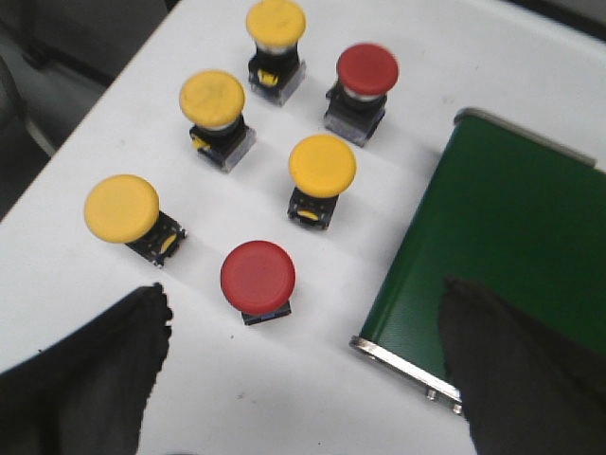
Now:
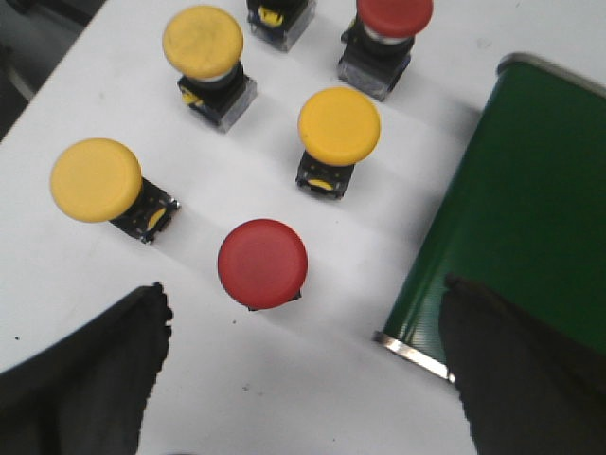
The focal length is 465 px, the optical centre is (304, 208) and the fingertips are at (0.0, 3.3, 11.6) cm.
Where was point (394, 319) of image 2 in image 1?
[368, 326]
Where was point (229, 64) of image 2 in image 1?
[233, 116]
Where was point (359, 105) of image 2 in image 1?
[339, 148]
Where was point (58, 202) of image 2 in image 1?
[89, 225]
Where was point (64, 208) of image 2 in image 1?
[94, 230]
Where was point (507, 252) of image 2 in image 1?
[461, 269]
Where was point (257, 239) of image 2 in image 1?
[254, 256]
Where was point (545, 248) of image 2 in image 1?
[493, 266]
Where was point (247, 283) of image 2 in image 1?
[244, 292]
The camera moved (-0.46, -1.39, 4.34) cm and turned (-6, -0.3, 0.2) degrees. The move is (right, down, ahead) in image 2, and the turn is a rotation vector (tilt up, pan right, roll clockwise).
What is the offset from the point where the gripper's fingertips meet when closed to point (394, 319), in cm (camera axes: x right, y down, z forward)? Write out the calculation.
Same point in image 1: (368, 326)
Lens distortion: small
With the camera's turn undone = (368, 326) rotated by (6, 0.3, -0.2) degrees = (369, 275)
Shift in y = 275 - 319 = -44 px
Pixels from centre = 275 - 208 = 67 px
Depth = (focal length * move down - pixels from centre * move ahead) / shift = (465 * (-1.39) - 67 * 4.34) / (-44) = (-646.35 - 290.78) / (-44) = -937.13 / (-44) = 21.3 cm
Right of the camera = (x - centre x) * depth / focal length = (394 - 304) * 21.3 / 465 = 4.1 cm
Down from the camera = (y - centre y) * depth / focal length = (319 - 208) * 21.3 / 465 = 5.1 cm
Offset = (right, down, depth) - fingertips = (4.1, 5.1, 21.3) - (0.0, 3.3, 11.6) = (4.1, 1.8, 9.7) cm
Between the fingers? no
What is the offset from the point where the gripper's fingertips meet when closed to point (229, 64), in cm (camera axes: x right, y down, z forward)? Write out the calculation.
Same point in image 1: (233, 116)
Lens distortion: small
With the camera's turn undone = (233, 116) rotated by (6, 0.3, -0.2) degrees = (233, 64)
Shift in x = 233 - 229 = 4 px, too small to triangulate
Depth: about 22.0 cm
Right of the camera = (x - centre x) * depth / focal length = (229 - 304) * 22.0 / 465 = -3.5 cm
Down from the camera = (y - centre y) * depth / focal length = (64 - 208) * 22.0 / 465 = -6.8 cm
Offset = (right, down, depth) - fingertips = (-3.5, -6.8, 22.0) - (0.0, 3.3, 11.6) = (-3.5, -10.1, 10.4) cm
Between the fingers? no
